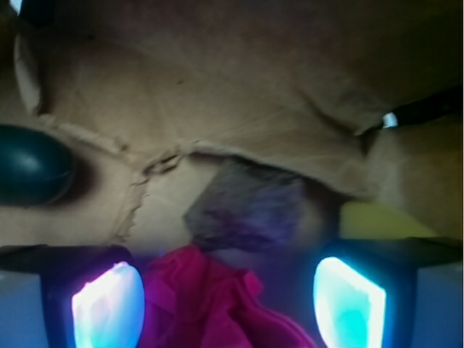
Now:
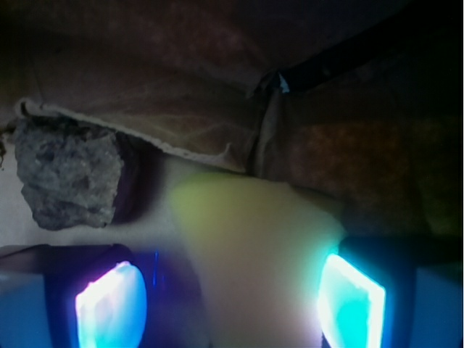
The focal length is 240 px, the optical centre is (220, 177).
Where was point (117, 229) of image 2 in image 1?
[254, 252]
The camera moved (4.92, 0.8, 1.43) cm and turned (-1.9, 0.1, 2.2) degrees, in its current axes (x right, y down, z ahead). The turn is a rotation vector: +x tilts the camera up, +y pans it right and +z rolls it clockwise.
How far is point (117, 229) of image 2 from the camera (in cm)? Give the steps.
In image 1: (254, 252)
Lens distortion: small
With the camera's turn undone = (254, 252) rotated by (1.9, -0.1, -2.2) degrees = (256, 242)
Parallax in x = 256 - 117 = 139 px
Pixels from centre = 256 - 220 = 36 px
Depth = (focal length * move right - pixels from centre * move ahead) / parallax = (240 * 4.92 - 36 * 1.43) / 139 = (1180.8 - 51.48) / 139 = 1129.32 / 139 = 8.1 cm
